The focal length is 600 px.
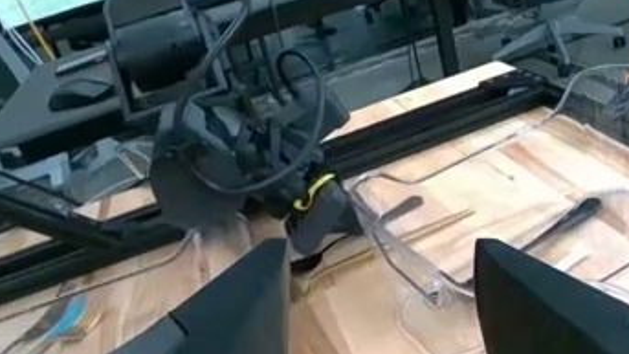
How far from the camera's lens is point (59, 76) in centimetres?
126.3

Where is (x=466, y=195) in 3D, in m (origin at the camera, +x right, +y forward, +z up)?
(0.143, 0.554, -0.017)

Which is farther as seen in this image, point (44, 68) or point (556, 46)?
point (556, 46)

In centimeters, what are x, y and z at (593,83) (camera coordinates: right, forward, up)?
(26.8, 55.8, 9.0)

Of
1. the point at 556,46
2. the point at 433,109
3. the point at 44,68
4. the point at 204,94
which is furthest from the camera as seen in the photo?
the point at 556,46

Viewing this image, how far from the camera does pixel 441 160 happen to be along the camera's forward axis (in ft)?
2.053

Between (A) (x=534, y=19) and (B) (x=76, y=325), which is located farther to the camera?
(A) (x=534, y=19)

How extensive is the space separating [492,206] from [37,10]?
298.2 centimetres

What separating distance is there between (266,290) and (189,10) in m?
0.393

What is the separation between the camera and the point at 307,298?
0.484 metres

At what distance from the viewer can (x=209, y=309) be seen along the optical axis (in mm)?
76

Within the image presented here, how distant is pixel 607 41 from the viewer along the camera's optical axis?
3.105 metres

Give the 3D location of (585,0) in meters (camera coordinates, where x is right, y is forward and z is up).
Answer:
(1.564, 3.321, 1.015)

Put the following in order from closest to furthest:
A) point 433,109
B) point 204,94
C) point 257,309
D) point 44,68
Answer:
1. point 257,309
2. point 204,94
3. point 433,109
4. point 44,68

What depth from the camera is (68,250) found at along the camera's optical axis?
2.125ft

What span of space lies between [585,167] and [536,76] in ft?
0.689

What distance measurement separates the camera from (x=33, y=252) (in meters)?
0.648

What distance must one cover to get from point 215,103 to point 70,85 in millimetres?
714

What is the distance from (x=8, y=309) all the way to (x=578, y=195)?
1.809 feet

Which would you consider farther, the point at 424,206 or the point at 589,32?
the point at 589,32

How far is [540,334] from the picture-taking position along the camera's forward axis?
7.9cm

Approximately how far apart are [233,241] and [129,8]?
250mm

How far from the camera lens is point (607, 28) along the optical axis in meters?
3.109
